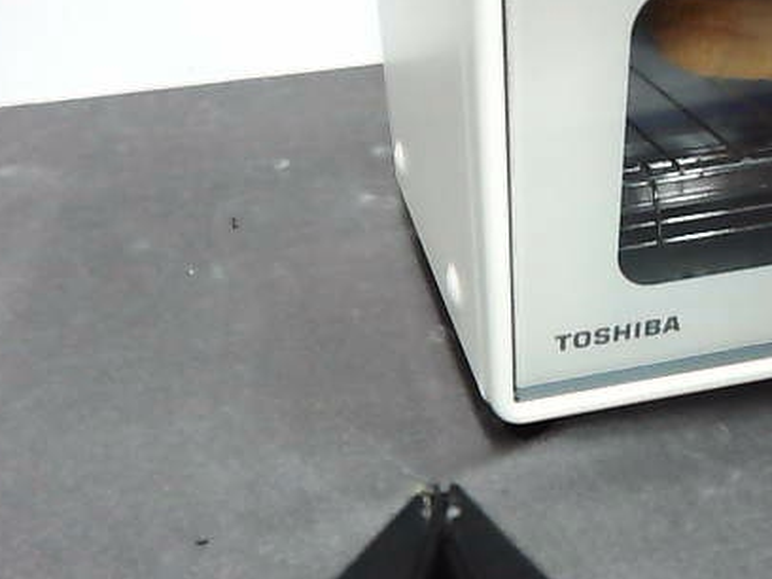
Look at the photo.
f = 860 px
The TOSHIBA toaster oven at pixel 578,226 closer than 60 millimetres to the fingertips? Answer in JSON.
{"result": false}
